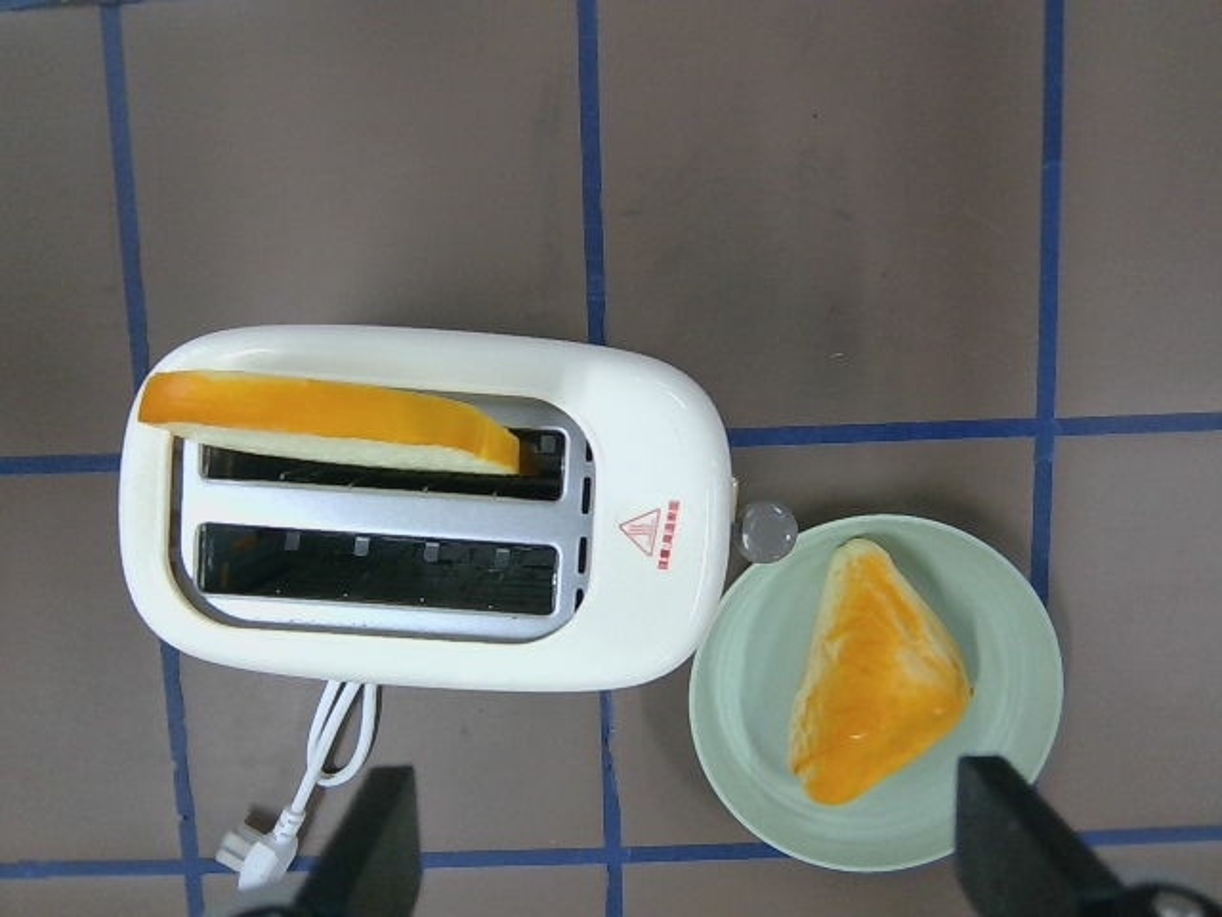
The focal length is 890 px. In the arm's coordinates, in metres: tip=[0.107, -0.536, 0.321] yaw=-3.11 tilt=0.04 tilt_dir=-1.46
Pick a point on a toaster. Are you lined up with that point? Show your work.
Toaster: pixel (569, 574)
Where the gripper would land: (651, 586)
Offset right in the image ≈ -0.029 m
Offset up in the image ≈ 0.005 m
Image right, in the arm's axes = (cos(yaw), sin(yaw)) = (cos(-3.11), sin(-3.11)) = (-1.000, -0.032)
Image up, in the arm's axes = (-sin(yaw), cos(yaw)) = (0.032, -1.000)
Move = offset right × image right + offset up × image up = -0.029 × (-1.000, -0.032) + 0.005 × (0.032, -1.000) = (0.029, -0.004) m
Goal = tip + move = (0.107, -0.536) + (0.029, -0.004) = (0.136, -0.540) m
Distance to move = √(0.029² + (-0.004)²) = 0.029 m
Lined up (within 0.02 m)? 0.029 ≥ 0.02, so no
